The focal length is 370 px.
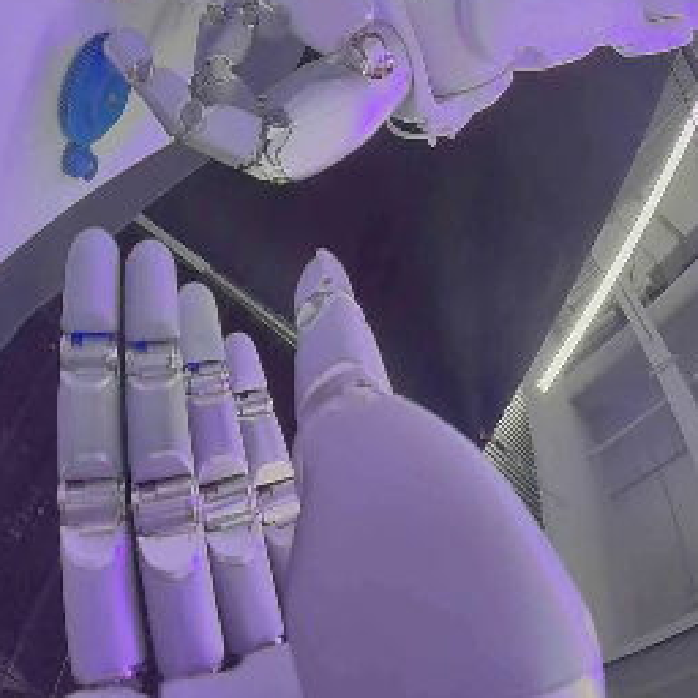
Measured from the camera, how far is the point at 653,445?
219.3 centimetres

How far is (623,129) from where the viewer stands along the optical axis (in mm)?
1081

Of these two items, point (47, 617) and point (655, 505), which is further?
point (655, 505)

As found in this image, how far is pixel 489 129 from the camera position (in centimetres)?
104.7

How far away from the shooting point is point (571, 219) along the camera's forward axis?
1169mm

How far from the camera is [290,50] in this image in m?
0.586

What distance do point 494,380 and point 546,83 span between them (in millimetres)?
874

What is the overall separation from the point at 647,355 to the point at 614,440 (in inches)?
25.68

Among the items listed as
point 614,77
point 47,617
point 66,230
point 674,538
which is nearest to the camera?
point 66,230

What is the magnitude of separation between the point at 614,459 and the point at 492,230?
2.253m

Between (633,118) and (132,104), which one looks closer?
(132,104)

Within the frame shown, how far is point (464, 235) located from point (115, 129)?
107.5 centimetres

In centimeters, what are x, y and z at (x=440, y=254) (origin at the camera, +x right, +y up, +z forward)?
(29.4, 24.8, 117.0)

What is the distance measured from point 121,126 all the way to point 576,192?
1.360m

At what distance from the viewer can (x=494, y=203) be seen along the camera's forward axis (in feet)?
3.702

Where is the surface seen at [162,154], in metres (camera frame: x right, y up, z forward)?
(-0.201, 0.176, 0.358)

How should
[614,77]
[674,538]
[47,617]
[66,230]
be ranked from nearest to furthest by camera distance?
[66,230] < [47,617] < [614,77] < [674,538]

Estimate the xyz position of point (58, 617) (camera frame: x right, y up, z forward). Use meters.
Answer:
(-0.541, -0.373, 0.471)

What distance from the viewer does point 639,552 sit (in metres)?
1.956

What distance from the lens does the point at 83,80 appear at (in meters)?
0.168

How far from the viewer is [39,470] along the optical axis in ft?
1.805

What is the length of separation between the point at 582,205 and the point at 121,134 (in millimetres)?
1390

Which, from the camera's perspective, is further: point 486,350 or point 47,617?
point 486,350
